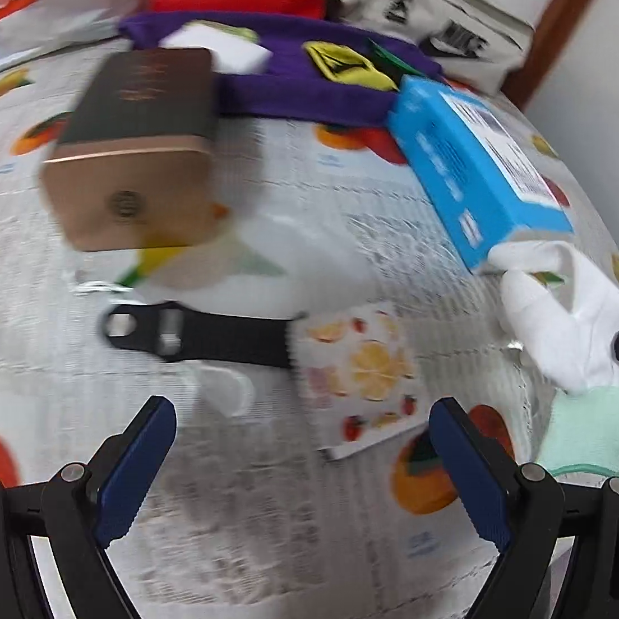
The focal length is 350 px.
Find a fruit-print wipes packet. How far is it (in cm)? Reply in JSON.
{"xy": [363, 391], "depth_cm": 15.3}
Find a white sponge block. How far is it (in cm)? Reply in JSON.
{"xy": [235, 55], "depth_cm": 21.9}
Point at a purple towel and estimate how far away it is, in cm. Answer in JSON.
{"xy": [291, 90], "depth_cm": 21.9}
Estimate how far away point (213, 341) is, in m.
0.146
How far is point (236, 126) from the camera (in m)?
0.228
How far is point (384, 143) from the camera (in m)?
0.261
